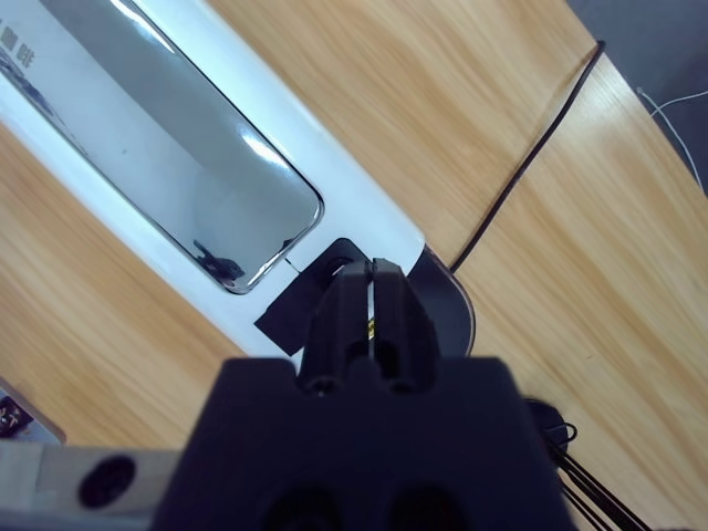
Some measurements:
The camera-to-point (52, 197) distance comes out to 0.307 m.
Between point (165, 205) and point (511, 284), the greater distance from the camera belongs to point (511, 284).
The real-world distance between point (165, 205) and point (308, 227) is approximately 0.050 m.
